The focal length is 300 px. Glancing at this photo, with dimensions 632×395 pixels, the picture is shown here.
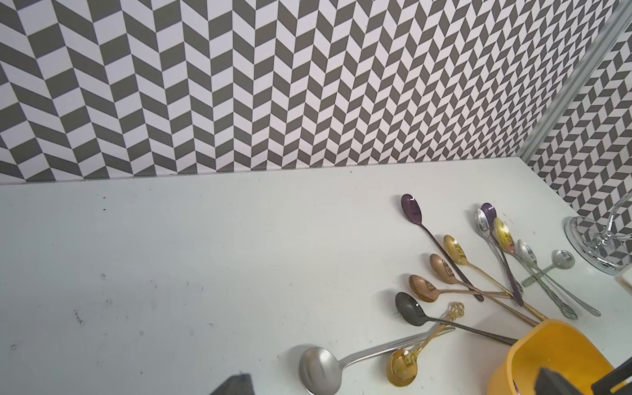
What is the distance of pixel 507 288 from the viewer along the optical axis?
0.449 metres

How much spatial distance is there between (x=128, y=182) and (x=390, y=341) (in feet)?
1.334

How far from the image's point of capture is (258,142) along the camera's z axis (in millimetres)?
506

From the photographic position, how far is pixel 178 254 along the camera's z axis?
16.01 inches

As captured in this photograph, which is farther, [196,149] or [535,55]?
[535,55]

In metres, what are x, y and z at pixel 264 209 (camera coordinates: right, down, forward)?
(-0.073, 0.019, 0.483)

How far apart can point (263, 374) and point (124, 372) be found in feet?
0.398

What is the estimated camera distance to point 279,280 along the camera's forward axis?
0.398m

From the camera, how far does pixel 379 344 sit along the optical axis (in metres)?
0.356

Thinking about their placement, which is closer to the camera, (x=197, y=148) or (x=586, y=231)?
(x=197, y=148)

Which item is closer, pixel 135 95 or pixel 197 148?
pixel 135 95

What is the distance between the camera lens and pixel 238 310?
363 millimetres

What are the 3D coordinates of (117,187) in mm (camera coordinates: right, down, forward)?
(-258, -11, 466)

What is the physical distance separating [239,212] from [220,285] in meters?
0.116

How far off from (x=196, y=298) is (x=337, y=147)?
0.325 metres

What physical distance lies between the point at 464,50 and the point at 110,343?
2.076 feet

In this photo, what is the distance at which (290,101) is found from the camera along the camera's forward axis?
1.569 ft

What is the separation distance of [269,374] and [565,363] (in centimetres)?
37.4

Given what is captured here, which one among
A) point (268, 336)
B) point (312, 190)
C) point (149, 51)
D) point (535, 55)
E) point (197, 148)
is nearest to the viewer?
point (268, 336)

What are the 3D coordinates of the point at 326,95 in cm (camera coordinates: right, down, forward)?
(2.2, -15.1, 48.9)

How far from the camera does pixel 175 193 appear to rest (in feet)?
1.557

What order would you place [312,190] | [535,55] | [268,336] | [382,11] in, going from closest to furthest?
[268,336]
[382,11]
[312,190]
[535,55]

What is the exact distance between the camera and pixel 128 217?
0.434 meters
